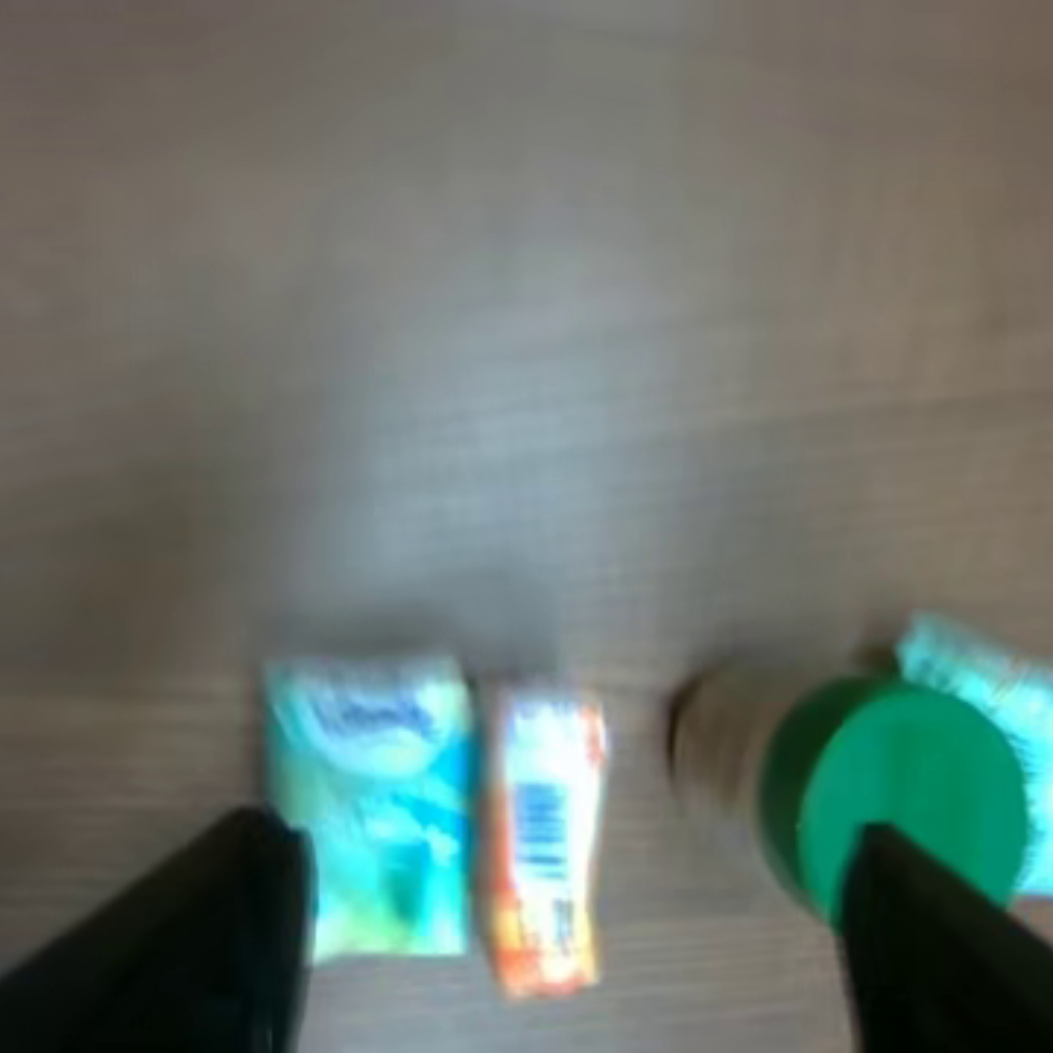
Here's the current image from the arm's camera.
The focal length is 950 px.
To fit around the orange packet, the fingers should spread 2.6 cm.
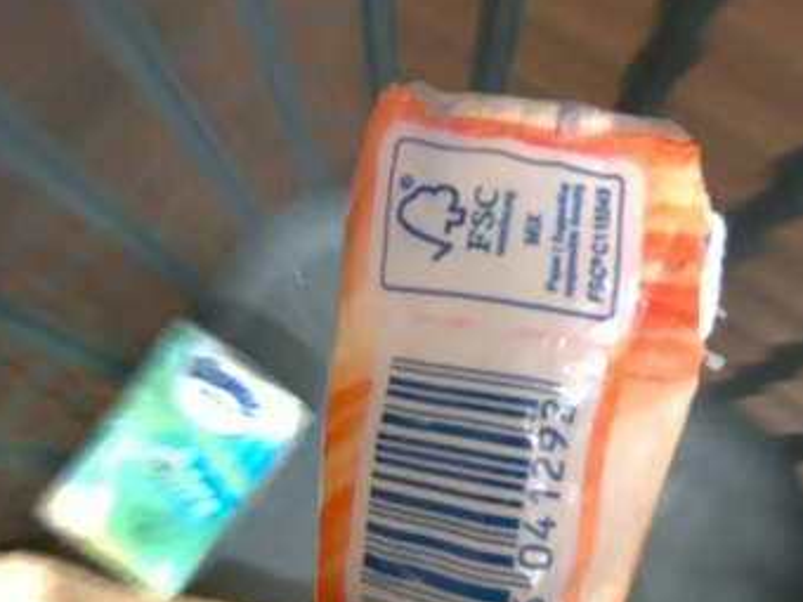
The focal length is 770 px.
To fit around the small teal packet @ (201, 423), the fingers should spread 5.1 cm.
